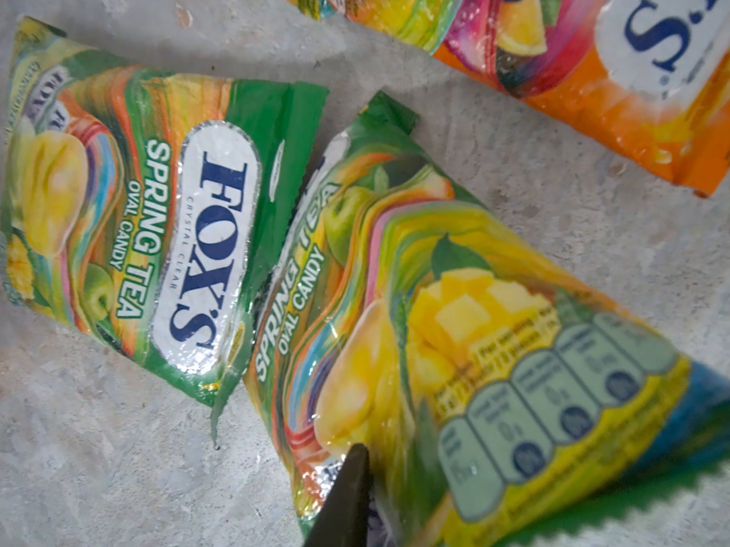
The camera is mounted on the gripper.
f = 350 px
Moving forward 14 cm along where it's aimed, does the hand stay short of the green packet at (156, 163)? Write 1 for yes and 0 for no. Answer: 0
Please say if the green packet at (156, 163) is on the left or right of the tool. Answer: Left.
